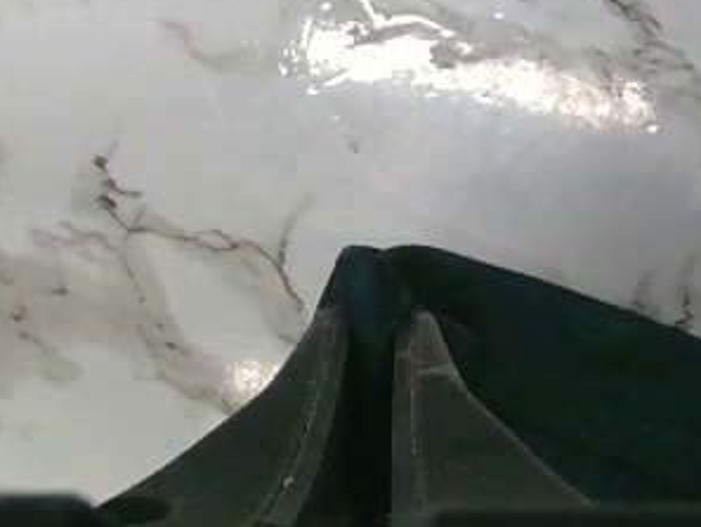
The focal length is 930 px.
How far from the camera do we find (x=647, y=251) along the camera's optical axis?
20.0cm

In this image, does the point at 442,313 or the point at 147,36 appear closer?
the point at 442,313

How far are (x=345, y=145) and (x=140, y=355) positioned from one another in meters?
0.075

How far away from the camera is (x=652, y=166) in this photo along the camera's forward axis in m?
0.198

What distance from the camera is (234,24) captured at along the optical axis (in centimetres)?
22.4

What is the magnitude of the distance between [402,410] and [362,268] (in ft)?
0.230

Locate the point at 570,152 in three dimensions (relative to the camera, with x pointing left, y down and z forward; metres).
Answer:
(-0.049, -0.025, 0.203)

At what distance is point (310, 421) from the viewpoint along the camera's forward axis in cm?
10.0

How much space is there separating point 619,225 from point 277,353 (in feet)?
0.285

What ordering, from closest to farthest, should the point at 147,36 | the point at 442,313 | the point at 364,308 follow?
1. the point at 364,308
2. the point at 442,313
3. the point at 147,36

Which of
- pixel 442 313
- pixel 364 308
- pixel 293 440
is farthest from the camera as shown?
pixel 442 313

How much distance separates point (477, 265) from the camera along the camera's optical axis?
0.674ft

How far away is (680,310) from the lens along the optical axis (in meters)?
0.199

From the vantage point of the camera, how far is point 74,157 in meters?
0.239

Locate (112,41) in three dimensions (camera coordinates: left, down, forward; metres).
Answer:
(0.059, -0.056, 0.234)

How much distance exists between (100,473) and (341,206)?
95 mm

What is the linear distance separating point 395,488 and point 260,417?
0.022 meters

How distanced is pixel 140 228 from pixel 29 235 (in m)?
0.032

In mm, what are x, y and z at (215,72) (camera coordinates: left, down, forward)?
(32, -47, 226)

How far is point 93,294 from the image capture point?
0.241m

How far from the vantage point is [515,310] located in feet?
0.658

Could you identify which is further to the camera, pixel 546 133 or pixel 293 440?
pixel 546 133

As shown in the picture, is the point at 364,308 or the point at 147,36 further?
the point at 147,36
